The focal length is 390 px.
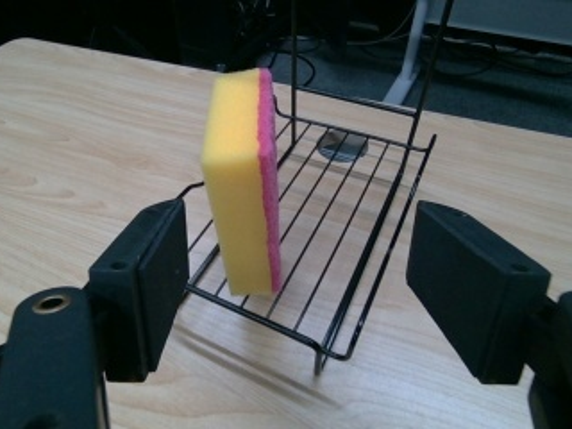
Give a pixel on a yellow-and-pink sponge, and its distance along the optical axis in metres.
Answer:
(243, 183), 0.163 metres

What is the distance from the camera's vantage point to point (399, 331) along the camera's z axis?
255mm

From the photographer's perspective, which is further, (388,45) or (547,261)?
(388,45)

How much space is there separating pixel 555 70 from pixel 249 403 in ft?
6.45

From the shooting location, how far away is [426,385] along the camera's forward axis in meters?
0.23

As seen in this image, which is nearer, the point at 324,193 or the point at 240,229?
the point at 240,229

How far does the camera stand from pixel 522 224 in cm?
31.1

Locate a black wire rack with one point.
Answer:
(354,215)

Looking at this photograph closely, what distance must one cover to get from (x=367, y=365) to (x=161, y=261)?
0.645ft

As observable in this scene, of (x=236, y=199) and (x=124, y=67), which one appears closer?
(x=236, y=199)

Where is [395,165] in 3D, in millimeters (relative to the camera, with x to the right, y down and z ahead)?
(100, -45, 360)

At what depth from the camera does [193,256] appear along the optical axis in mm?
298

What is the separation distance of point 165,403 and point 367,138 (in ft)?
0.91

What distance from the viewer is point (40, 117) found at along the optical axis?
1.425 ft

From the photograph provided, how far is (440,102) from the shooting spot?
1539 mm

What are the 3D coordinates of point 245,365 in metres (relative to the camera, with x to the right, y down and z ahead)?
(-0.025, 0.095, 0.242)

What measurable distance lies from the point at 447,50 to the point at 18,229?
1917 millimetres

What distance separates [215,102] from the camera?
0.594 feet

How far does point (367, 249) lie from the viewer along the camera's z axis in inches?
11.65
